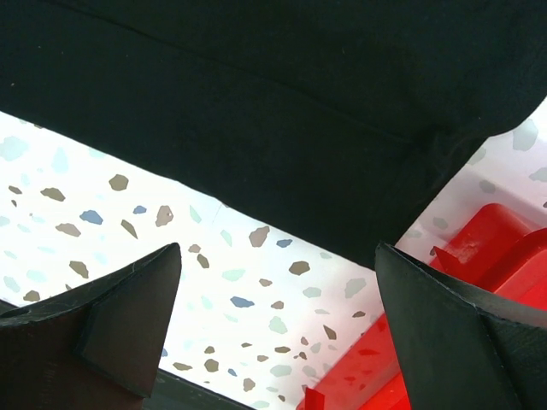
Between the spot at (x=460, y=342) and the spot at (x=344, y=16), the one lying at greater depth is the spot at (x=344, y=16).
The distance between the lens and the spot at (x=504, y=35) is 168 mm.
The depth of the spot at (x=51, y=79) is 208 mm.
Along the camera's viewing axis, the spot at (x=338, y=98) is 194 mm out.
